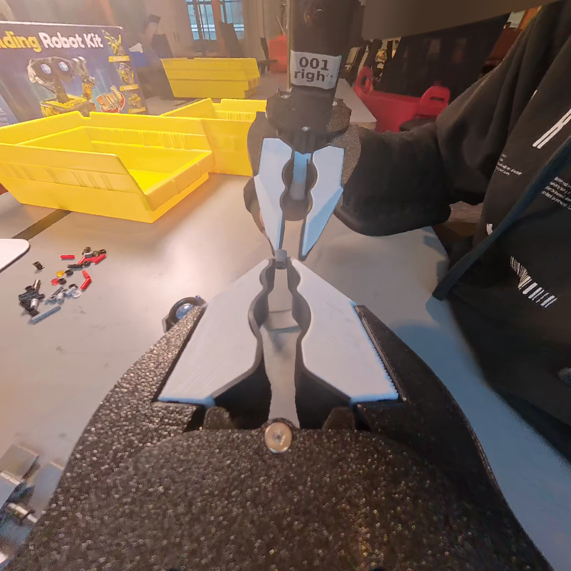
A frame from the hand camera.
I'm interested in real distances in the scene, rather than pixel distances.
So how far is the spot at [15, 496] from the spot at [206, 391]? roughly 18.3 cm
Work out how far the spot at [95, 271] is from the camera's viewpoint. roughly 29.5 cm
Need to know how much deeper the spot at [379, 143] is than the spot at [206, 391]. roughly 23.8 cm
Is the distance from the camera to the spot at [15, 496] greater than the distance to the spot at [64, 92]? no
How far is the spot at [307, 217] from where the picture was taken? roughly 16.9 cm
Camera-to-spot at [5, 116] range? roughly 41.2 cm
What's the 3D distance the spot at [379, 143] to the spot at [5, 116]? roughly 62.0 cm
